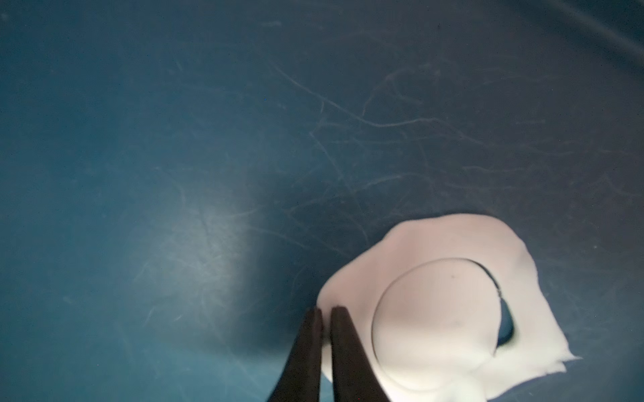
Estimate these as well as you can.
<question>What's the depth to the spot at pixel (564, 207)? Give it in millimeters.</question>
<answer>About 107 millimeters</answer>
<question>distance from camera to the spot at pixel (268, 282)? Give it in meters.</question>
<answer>About 0.09 meters</answer>
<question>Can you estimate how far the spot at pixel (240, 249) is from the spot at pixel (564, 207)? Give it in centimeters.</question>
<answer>About 15 centimeters</answer>
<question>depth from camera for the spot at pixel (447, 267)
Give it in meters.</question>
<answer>About 0.10 meters</answer>
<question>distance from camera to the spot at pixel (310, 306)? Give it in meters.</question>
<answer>About 0.10 meters</answer>
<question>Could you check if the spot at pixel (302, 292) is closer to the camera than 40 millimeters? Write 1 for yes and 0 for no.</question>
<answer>0</answer>
